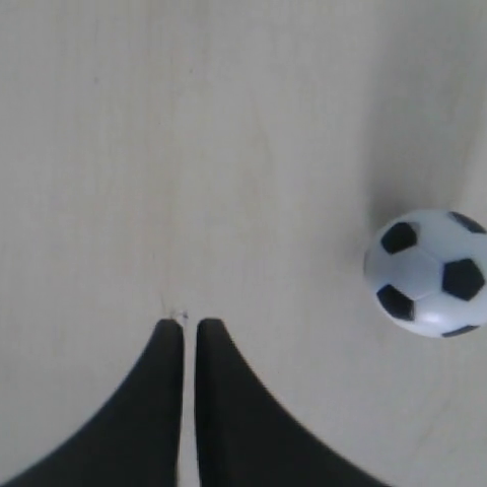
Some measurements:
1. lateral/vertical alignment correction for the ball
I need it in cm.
6.0 cm right / 1.8 cm up
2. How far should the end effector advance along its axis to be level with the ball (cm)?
Approx. 1.2 cm
